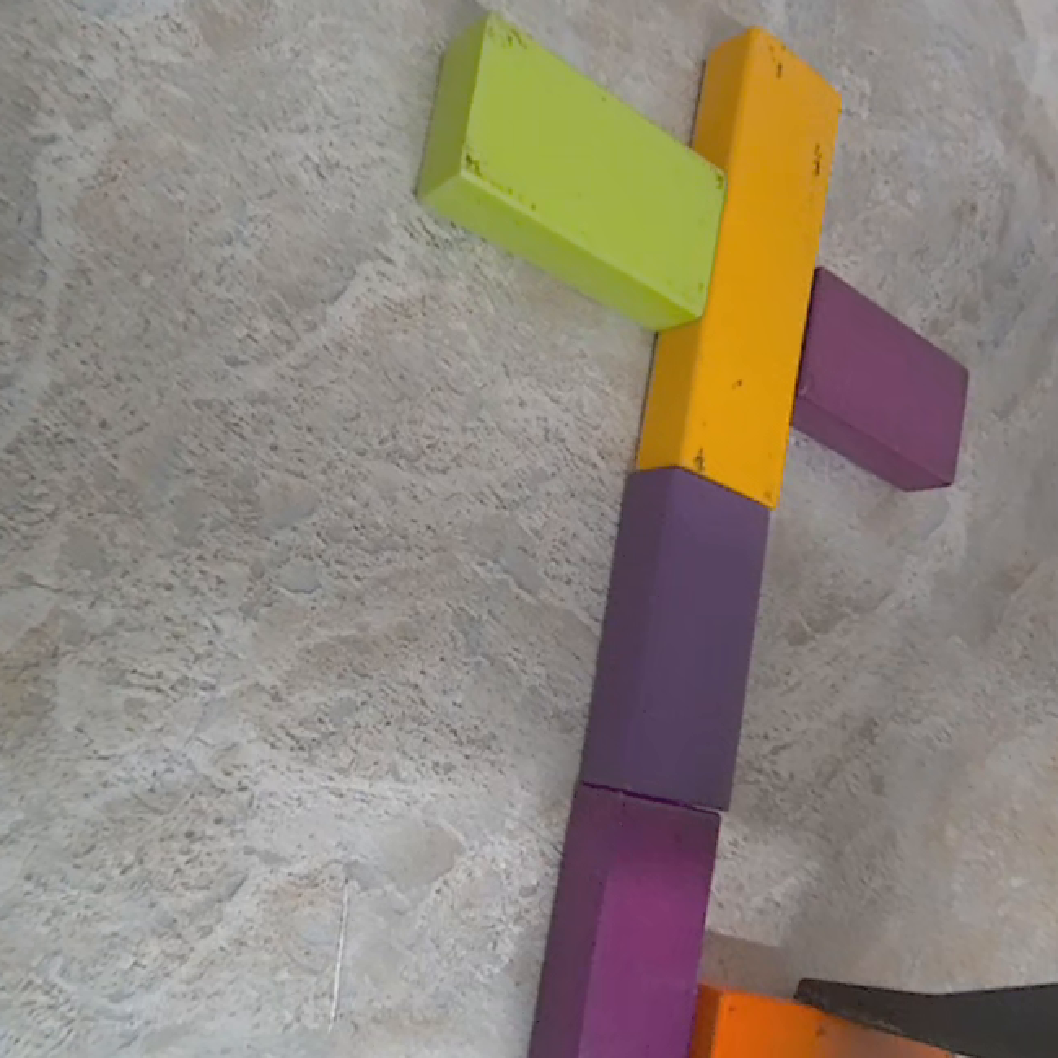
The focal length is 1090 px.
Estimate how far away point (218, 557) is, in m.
0.173
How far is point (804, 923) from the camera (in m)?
0.251
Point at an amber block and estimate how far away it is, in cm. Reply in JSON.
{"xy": [743, 271], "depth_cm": 22.3}
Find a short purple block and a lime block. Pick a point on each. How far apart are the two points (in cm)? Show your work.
Short purple block: at (879, 380), depth ≈ 24.7 cm
Lime block: at (572, 176), depth ≈ 19.7 cm
Gap in the image plane ≈ 7.7 cm
Depth gap = 24.7 - 19.7 = 5.0 cm
Straight-line distance = sqrt(gap in the image plane^2 + depth gap^2) = sqrt(7.7^2 + 5.0^2) = 9.2 cm
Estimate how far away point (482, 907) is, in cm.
20.1
